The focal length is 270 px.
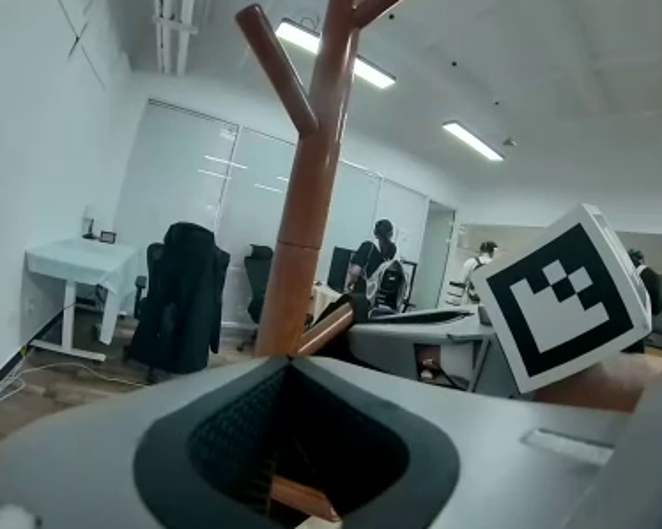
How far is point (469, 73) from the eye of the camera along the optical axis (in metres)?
2.865

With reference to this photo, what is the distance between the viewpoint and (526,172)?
418.0 centimetres

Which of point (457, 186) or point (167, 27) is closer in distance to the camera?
point (167, 27)

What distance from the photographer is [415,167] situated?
14.153 ft

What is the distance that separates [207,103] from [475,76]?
11.394ft

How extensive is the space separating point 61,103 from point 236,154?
1935 mm

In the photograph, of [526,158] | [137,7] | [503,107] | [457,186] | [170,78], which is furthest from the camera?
[457,186]

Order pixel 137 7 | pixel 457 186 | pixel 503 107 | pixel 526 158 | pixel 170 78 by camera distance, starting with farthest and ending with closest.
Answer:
pixel 457 186, pixel 526 158, pixel 503 107, pixel 170 78, pixel 137 7

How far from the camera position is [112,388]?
53.88 inches

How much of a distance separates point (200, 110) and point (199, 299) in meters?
2.202

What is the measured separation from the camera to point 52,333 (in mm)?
1495

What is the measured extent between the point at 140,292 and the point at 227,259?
0.799 m

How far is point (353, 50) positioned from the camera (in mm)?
173

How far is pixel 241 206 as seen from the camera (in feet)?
9.710

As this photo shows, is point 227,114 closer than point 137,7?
No

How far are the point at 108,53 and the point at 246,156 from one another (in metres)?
1.803

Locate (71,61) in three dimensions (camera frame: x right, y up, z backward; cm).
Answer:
(-157.6, 123.2, -88.1)

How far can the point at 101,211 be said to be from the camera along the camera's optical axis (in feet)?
7.005

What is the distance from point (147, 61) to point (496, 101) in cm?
472.3

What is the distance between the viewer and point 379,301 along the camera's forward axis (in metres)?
2.697

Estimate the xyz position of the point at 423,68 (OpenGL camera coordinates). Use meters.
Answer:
(1.309, 2.515, -2.910)

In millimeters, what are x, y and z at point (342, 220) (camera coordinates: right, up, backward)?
(170, 623, -3749)

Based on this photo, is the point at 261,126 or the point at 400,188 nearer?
the point at 261,126
